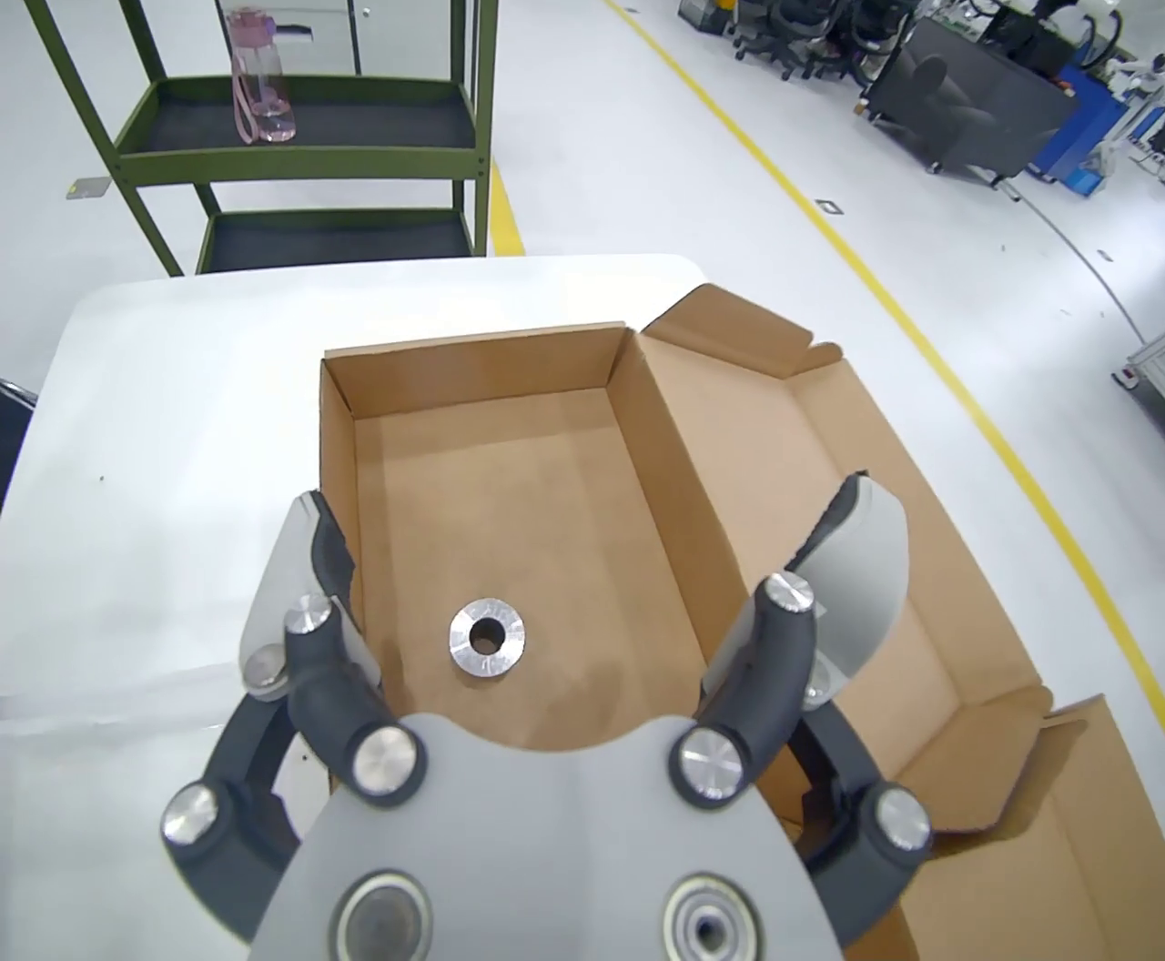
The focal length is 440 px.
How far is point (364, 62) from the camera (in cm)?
133.2
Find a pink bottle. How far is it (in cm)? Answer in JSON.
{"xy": [258, 78], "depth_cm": 74.4}
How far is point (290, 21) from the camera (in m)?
1.174
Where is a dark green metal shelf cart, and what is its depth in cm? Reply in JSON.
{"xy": [300, 156], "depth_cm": 73.3}
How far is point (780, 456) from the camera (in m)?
0.329
